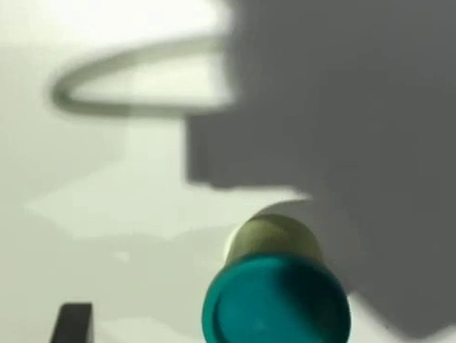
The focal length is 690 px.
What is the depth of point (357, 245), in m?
0.28
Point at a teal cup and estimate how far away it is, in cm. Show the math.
Pixel: (275, 307)
Endpoints: (218, 274), (348, 337)
Size in the image = sqrt((348 - 218)^2 + (337 - 274)^2) = 144 px
Real size ≈ 5.0 cm
Depth = focal length * real size / size in the image = 690 * 5.0 / 144 = 24.0 cm
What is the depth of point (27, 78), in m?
0.27
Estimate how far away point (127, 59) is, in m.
0.26
